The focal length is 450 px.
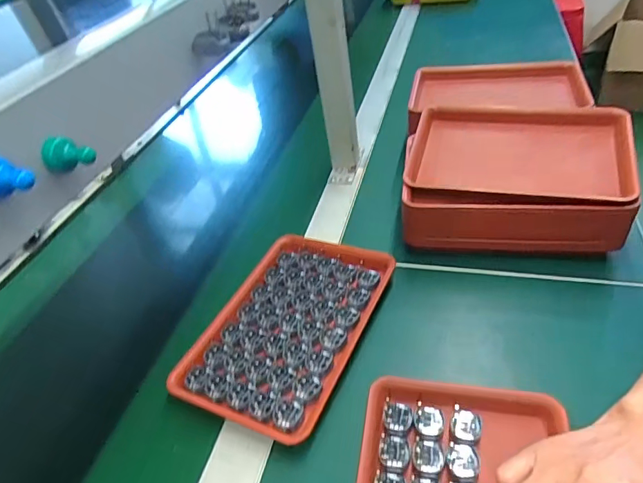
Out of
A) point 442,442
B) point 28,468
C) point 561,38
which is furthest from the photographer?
point 561,38

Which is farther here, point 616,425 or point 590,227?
point 590,227

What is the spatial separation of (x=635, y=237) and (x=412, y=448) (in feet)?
1.11

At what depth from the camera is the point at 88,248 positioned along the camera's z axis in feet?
2.73

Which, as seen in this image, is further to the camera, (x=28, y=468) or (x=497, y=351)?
(x=28, y=468)

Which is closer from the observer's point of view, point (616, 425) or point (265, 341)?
point (616, 425)

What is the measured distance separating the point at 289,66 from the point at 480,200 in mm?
1119

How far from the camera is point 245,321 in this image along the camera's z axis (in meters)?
0.49

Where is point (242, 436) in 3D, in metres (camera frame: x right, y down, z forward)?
(-0.070, 0.173, 0.402)

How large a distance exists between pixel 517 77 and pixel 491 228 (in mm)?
341

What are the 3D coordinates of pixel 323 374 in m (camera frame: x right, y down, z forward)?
(0.002, 0.127, 0.432)

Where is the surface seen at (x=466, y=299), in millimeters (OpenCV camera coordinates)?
(156, 62, 488)

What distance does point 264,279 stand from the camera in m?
0.54

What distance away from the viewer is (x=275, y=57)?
1401mm

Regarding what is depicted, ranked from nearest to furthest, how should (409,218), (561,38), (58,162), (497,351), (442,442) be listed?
(58,162)
(442,442)
(497,351)
(409,218)
(561,38)

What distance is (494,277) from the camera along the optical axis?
1.663 feet

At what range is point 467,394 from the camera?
15.52 inches

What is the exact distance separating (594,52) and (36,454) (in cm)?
241.7

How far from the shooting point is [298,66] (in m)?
1.43

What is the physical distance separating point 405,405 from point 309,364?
0.323 ft

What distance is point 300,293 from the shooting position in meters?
0.51

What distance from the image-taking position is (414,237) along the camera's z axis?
0.53m

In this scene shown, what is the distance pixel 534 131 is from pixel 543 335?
0.27 m
